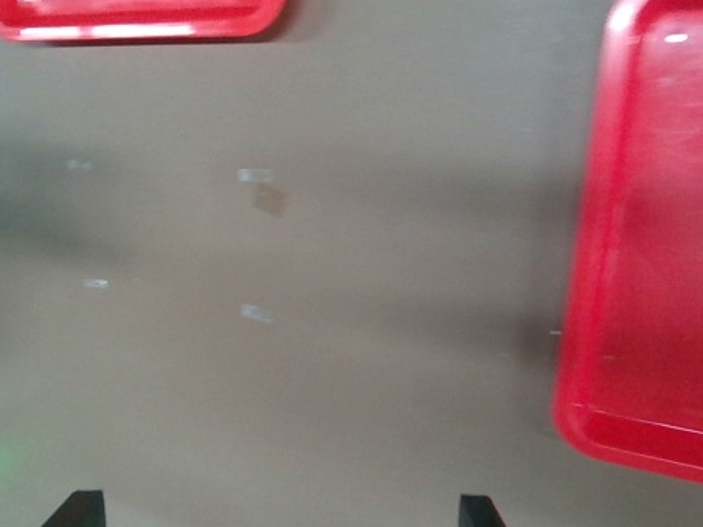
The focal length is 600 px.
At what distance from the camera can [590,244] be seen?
40.9cm

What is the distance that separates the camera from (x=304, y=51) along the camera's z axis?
48.7cm

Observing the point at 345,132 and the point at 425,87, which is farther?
the point at 345,132

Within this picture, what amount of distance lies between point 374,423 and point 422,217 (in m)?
0.20

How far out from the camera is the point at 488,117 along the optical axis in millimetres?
445

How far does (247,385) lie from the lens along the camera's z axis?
0.60m

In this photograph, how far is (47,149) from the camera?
624mm

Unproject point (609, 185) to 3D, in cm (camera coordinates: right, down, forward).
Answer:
(16.5, -5.0, 39.4)

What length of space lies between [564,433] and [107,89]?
50.7cm

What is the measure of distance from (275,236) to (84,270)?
0.25 m

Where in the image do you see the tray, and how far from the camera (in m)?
(697, 223), 0.408 m

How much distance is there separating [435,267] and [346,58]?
0.18m

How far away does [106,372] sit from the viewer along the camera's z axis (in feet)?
2.23

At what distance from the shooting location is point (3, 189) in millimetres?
668

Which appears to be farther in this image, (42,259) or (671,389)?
(42,259)

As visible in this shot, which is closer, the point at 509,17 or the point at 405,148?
the point at 509,17

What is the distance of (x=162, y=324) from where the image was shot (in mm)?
625

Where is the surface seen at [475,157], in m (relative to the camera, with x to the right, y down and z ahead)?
(0.092, -0.079, 0.456)
